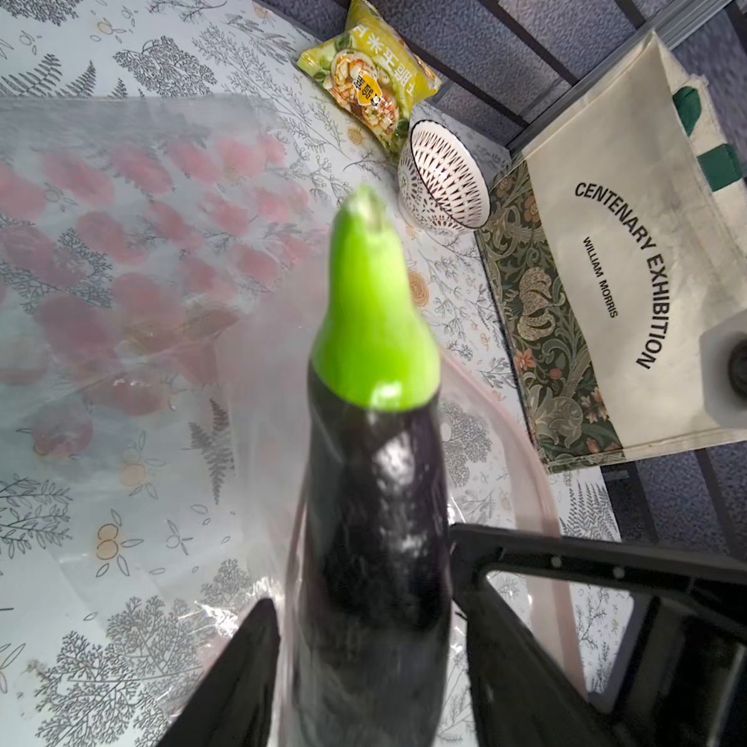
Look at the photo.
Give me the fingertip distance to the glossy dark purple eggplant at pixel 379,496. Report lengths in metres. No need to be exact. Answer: 0.04
